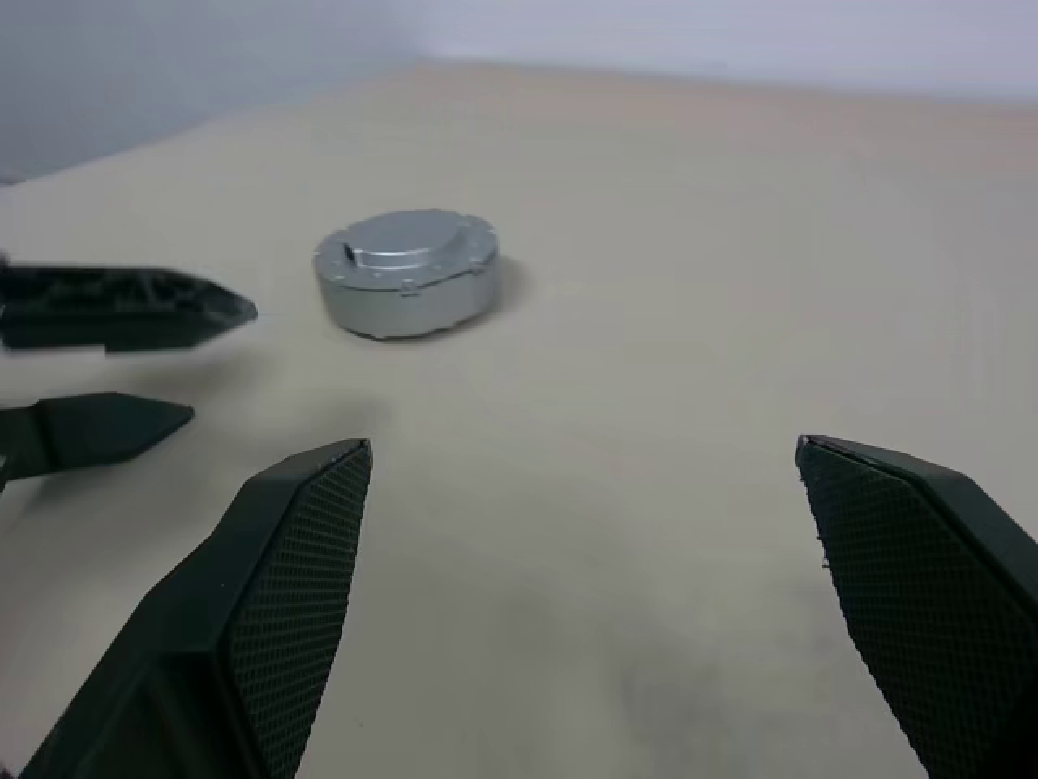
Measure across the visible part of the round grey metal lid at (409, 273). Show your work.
True size ~ 8.5 cm
Opposite edges: (319, 279), (497, 268)
Apparent size = sqrt((497 - 319)**2 + (279 - 268)**2) = 178 px
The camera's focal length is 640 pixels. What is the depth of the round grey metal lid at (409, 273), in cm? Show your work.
Depth = focal length * true size / apparent size = 640 * 8.5 / 178 = 30.6 cm
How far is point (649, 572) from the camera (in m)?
0.185
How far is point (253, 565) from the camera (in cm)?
6.4
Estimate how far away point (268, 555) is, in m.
0.066
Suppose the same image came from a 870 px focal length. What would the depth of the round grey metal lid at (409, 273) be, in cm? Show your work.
Depth = focal length * true size / apparent size = 870 * 8.5 / 178 = 41.5 cm
